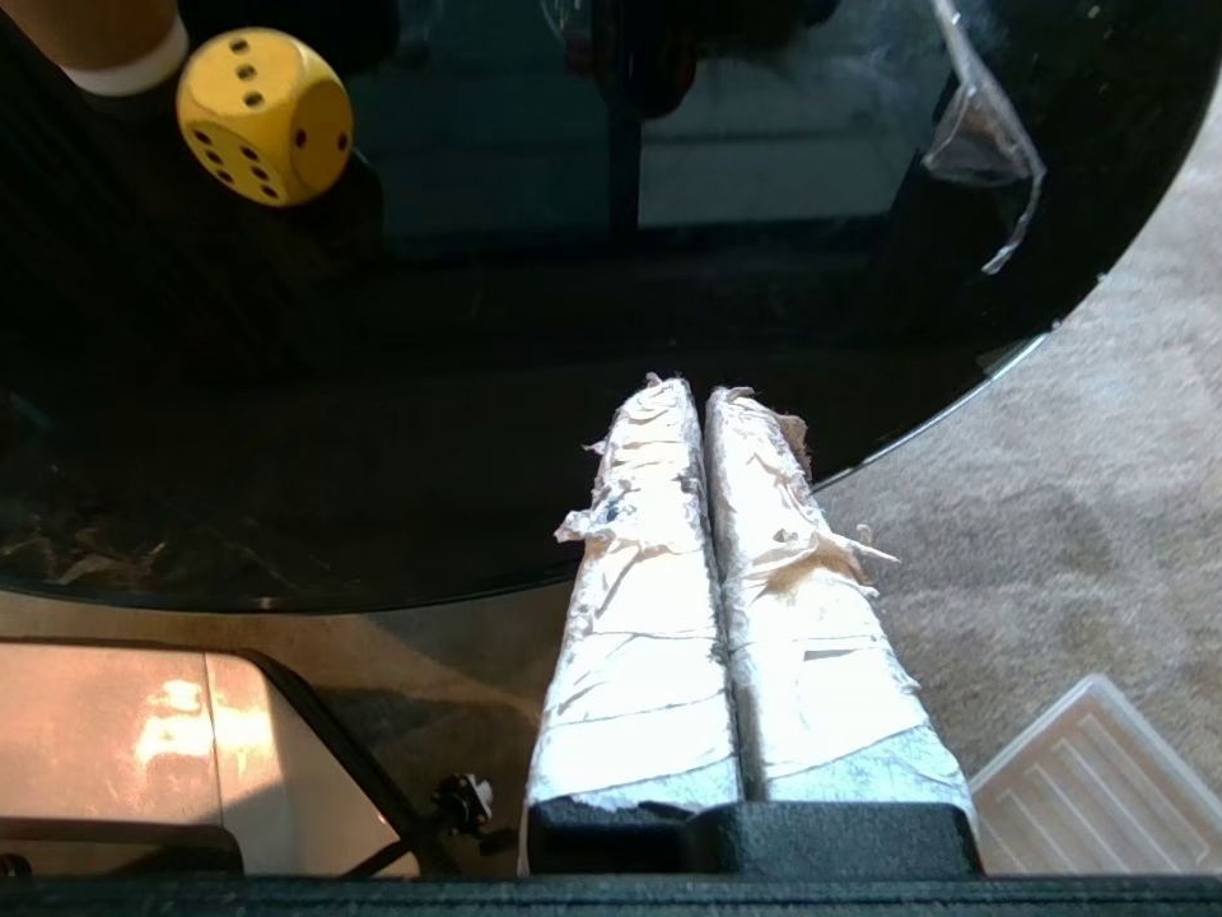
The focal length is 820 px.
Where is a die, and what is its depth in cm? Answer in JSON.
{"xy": [264, 116], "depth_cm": 30.9}
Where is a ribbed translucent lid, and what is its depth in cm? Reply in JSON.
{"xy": [1110, 782], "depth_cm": 66.4}
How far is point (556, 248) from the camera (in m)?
0.346
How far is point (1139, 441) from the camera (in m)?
0.773
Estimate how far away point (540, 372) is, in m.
0.324
